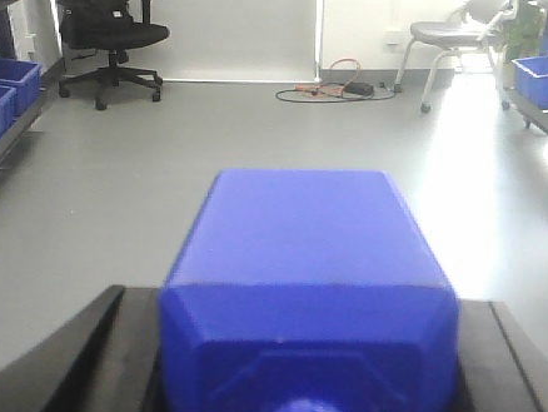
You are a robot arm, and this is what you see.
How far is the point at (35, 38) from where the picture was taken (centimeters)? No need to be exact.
346

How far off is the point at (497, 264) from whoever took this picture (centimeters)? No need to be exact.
206

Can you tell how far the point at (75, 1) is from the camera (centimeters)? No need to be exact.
333

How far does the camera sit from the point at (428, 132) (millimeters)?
3152

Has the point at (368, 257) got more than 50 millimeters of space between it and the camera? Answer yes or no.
yes

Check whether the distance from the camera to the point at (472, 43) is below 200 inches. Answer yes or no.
yes

